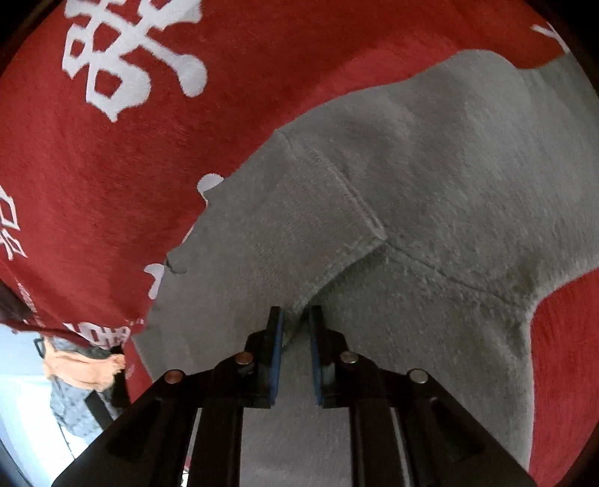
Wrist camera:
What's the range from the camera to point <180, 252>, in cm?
27cm.
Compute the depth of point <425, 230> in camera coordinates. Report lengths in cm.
11cm.
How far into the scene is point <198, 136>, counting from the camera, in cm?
20cm.
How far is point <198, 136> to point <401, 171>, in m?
0.19m.
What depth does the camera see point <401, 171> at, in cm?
12cm.
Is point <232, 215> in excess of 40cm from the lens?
No.
